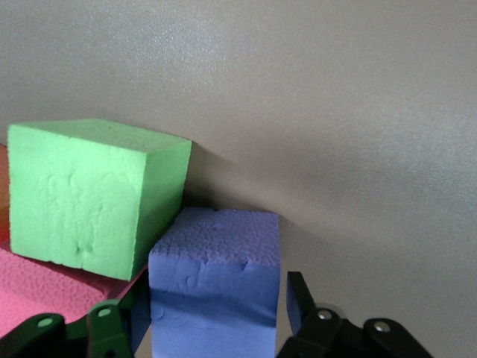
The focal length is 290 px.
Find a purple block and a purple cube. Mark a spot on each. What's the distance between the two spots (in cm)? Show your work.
Purple block: at (216, 260), depth ≈ 12.5 cm
Purple cube: at (215, 287), depth ≈ 12.7 cm
Offset across the image ≈ 1.2 cm
Depth offset = 12.7 − 12.5 = 0.2 cm
Distance = √(offset across the image² + depth offset²) = √(1.2² + 0.2²) = 1.2 cm
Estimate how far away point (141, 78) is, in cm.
16.5
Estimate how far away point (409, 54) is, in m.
0.148
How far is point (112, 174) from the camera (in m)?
0.117
